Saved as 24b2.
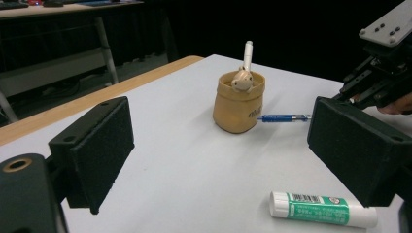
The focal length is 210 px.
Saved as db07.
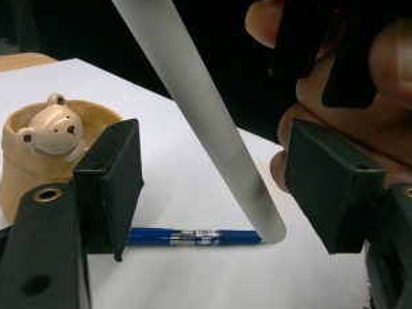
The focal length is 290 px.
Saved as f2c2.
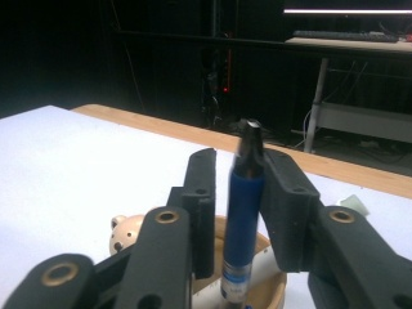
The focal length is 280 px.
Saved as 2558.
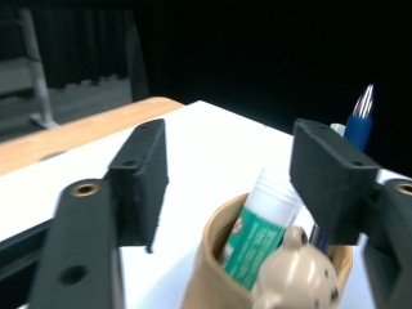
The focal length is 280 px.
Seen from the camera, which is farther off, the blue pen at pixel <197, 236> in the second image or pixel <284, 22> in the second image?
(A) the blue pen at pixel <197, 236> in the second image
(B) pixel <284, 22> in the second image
A
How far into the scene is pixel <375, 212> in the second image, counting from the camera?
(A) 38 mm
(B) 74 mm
B
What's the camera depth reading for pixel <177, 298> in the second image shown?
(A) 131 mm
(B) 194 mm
B
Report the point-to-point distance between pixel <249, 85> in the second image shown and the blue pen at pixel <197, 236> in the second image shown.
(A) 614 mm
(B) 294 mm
A
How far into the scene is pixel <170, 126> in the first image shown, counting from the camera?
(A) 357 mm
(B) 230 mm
A
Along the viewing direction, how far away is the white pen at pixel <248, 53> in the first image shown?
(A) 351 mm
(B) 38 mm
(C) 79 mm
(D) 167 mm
A
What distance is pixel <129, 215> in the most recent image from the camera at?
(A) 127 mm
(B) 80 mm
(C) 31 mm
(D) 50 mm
B
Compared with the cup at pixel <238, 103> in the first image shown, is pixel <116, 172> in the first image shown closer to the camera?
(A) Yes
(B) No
A
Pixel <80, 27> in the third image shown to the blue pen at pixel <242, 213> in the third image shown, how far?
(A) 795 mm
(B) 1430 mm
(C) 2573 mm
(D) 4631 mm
B
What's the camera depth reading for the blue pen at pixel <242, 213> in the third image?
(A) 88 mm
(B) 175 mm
A
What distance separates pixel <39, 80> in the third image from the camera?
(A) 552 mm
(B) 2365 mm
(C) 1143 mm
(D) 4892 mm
C
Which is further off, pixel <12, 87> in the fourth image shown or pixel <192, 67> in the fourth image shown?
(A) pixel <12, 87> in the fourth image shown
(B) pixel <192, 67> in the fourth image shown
A
